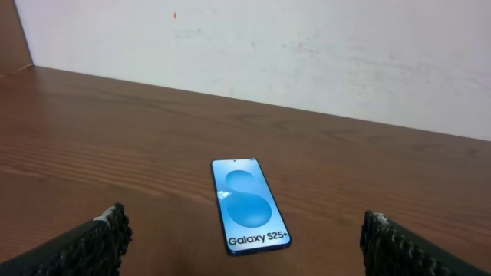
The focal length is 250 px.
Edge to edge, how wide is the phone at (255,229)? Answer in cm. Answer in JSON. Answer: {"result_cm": 7.4}
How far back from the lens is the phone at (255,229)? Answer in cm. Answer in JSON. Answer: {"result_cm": 28.6}
